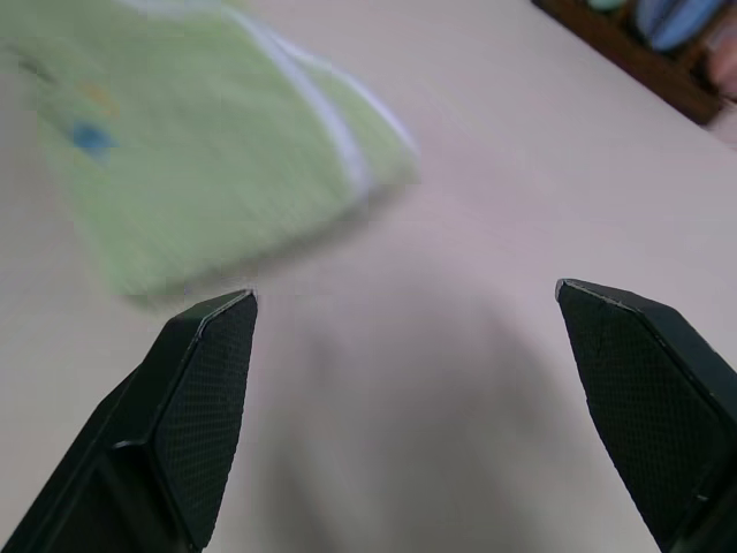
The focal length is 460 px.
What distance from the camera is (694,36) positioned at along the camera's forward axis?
0.36 meters

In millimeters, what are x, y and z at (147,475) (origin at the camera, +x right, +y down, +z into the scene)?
(-28, 26, 58)

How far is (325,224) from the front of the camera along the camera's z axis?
0.601 ft

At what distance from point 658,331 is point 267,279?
0.393ft

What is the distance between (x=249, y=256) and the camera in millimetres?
163

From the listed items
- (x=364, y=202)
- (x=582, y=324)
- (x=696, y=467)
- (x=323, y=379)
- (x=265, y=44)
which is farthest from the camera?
(x=265, y=44)

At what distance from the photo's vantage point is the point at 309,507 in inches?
4.42

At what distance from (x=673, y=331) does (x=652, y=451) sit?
19 mm

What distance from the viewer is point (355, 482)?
0.393ft

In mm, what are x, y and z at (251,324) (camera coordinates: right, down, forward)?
(-25, 11, 101)

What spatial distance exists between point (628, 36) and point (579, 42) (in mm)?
47

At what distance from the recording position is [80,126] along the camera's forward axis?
0.601ft

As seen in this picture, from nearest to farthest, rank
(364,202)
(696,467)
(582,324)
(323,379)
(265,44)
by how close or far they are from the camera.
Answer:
(696,467), (582,324), (323,379), (364,202), (265,44)

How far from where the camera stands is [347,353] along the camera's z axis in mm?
145

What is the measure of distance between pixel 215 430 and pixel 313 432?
52 millimetres

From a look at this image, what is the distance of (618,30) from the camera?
0.39 metres

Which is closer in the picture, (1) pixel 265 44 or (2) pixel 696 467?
(2) pixel 696 467

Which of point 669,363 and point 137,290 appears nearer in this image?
point 669,363

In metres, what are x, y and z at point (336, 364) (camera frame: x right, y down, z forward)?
(-0.008, 0.027, 0.140)

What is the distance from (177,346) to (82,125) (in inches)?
6.31

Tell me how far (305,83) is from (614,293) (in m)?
0.21

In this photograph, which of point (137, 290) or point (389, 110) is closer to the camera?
point (137, 290)

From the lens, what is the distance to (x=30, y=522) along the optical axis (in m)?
0.05
